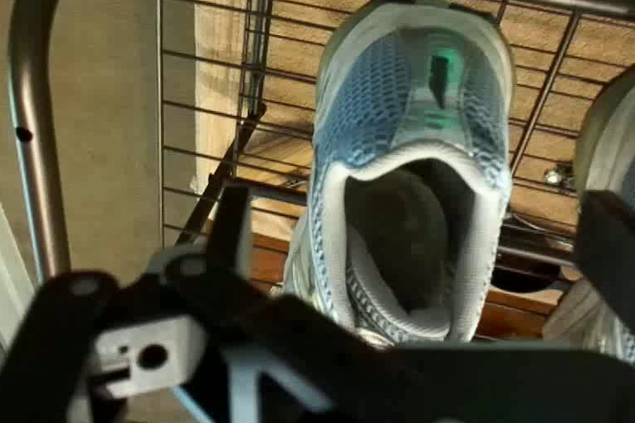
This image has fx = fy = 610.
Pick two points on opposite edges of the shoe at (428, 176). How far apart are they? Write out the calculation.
Physical span ≈ 6.9 cm
Edges: (313, 156), (509, 190)
Span in the image = √((509 − 313)² + (190 − 156)²) = 199 px
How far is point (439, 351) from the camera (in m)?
0.096
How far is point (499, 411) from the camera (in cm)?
8.2
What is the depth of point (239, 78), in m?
0.655
